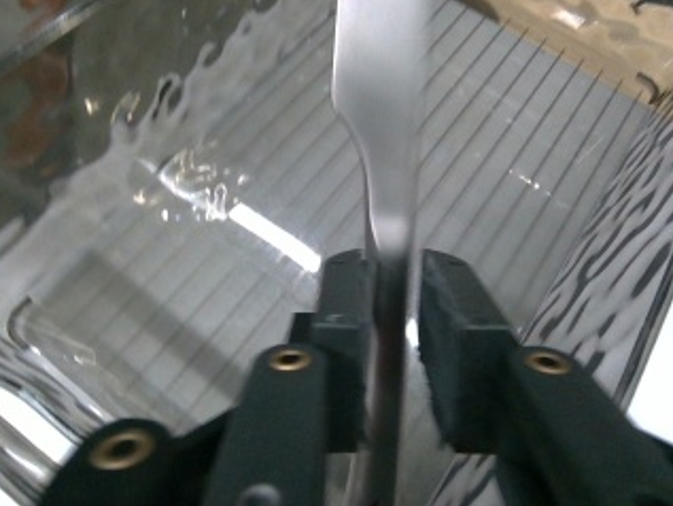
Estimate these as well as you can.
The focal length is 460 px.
How far away does the spot at (211, 373) sit from the point where this was shot?
Answer:
155 millimetres
How far away does the spot at (604, 41) sit from the point where this was shot?
Answer:
209 millimetres
How far away does the spot at (56, 232) sit from the point where this was shot?
Answer:
157 millimetres
How far away does the spot at (209, 126) sit from the point where this was shot?
Answer:
188 millimetres
How far away does the spot at (223, 203) sit from the point where this was shot?
Answer:
177 millimetres
How far away does the spot at (45, 419) sit from the point where this was shot?
Answer:
147 millimetres
